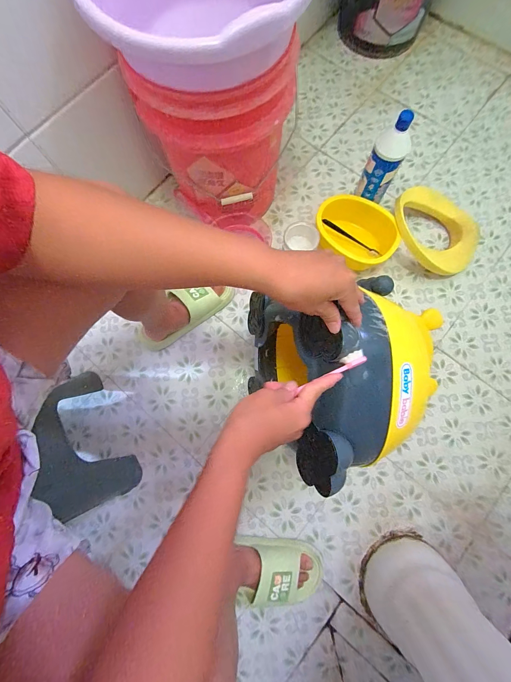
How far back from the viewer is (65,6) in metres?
0.460

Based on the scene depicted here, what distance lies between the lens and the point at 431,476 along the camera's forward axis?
2.197ft

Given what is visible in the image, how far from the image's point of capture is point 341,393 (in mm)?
448

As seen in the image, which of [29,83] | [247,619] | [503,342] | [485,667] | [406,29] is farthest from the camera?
[406,29]

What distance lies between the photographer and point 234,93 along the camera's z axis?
441 millimetres

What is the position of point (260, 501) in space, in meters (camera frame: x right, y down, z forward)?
(0.011, 0.376, 0.657)

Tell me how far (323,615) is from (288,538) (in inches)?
6.79

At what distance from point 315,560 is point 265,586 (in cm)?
12.6

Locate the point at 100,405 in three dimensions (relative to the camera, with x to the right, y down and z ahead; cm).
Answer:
(-40.0, 16.7, 72.3)

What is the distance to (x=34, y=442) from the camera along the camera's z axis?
1.081 ft

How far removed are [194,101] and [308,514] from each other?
841 millimetres

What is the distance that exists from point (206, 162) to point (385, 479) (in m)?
0.810

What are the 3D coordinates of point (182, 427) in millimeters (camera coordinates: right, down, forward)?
(-184, 218, 705)

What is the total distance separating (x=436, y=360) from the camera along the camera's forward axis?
72.7 cm

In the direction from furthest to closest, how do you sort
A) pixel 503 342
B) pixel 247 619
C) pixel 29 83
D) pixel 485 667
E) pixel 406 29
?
pixel 406 29, pixel 503 342, pixel 247 619, pixel 29 83, pixel 485 667

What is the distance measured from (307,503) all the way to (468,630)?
0.312m

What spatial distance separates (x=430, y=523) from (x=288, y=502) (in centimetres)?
32.9

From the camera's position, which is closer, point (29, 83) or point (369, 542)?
point (29, 83)

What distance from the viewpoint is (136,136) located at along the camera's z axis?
1.931ft

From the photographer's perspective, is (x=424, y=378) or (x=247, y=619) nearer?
(x=424, y=378)

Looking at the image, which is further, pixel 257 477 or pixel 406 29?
pixel 406 29

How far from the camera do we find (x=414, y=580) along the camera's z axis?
535mm

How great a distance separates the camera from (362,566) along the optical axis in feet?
2.076
